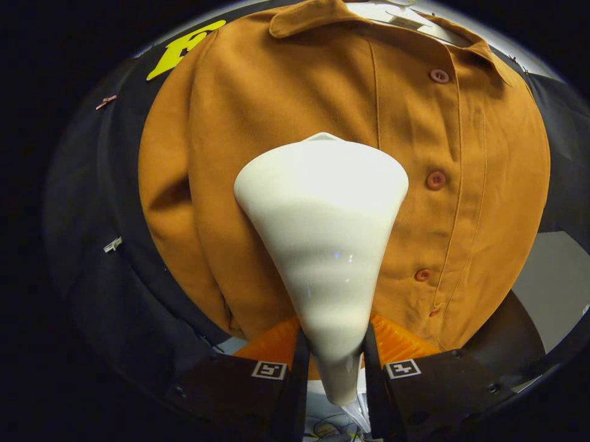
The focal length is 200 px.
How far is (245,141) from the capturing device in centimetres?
11.1

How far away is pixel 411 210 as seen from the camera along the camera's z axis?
0.12 m

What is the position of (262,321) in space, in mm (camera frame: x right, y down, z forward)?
(-34, 104, 162)

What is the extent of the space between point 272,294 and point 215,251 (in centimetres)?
5.9

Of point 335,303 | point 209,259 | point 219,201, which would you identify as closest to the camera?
point 335,303

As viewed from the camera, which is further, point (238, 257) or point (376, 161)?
point (238, 257)

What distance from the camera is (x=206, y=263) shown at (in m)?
0.15

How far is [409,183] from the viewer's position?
118 mm

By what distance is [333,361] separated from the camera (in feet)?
0.31

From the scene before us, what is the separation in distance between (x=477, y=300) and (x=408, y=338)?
0.17 m

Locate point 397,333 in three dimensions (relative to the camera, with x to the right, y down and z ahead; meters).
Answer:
(0.057, 0.078, 0.090)

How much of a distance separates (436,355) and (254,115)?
174 mm

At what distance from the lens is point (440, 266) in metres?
0.14

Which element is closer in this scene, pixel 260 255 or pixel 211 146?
pixel 211 146

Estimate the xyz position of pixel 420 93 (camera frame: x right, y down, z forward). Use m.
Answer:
(0.076, -0.102, 0.088)

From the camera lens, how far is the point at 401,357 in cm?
6.5

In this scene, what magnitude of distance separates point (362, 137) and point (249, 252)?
0.376 feet

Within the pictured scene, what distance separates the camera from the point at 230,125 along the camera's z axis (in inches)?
4.19

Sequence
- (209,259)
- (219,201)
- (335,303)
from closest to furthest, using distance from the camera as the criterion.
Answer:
(335,303), (219,201), (209,259)

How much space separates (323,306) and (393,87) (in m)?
0.16

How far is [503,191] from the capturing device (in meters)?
0.10

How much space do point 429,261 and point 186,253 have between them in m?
0.20
